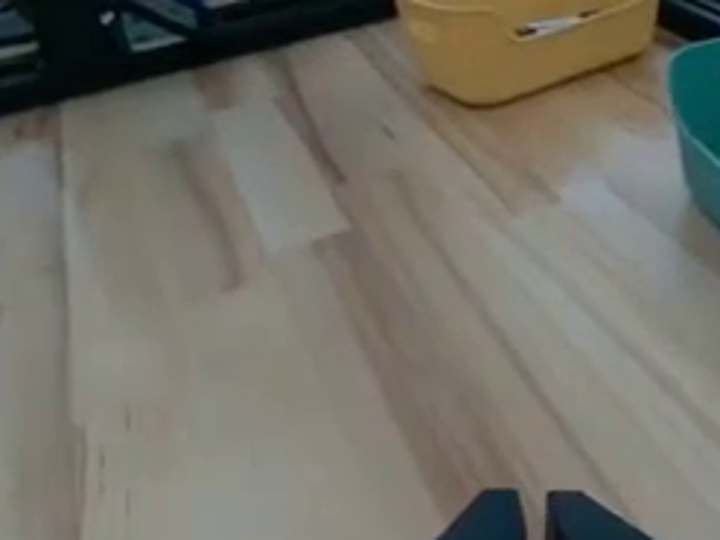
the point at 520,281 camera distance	392 millimeters.
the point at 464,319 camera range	376 millimeters.
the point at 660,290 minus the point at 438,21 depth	-178 millimeters.
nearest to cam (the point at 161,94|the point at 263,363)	The point at 263,363.
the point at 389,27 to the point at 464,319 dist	398 millimeters.
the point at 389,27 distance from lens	722 millimeters.
